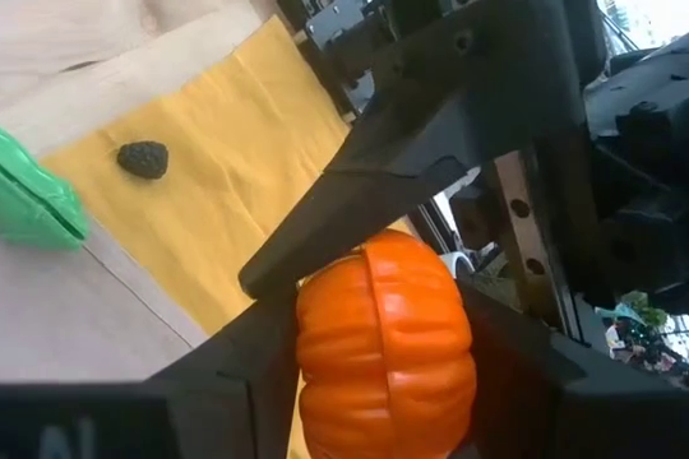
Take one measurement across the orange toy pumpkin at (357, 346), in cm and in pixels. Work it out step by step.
Actual size ≈ 3.3 cm
Edge pixels: (297, 348), (469, 343)
Size in pixels = √((469 - 297)² + (348 - 343)²) = 172 px
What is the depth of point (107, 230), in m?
0.22
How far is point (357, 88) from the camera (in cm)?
49.6
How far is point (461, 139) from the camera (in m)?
0.09
